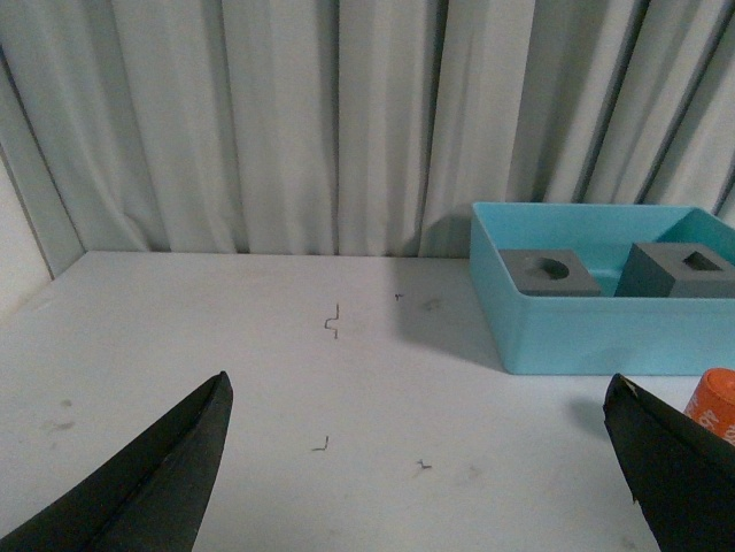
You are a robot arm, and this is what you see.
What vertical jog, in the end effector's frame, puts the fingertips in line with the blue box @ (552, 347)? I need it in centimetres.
21.5 cm down
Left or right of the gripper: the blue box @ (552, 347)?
right
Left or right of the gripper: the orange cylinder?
right
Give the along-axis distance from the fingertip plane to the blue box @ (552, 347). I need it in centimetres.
28.5 cm
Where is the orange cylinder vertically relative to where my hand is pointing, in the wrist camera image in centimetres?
19.7 cm down
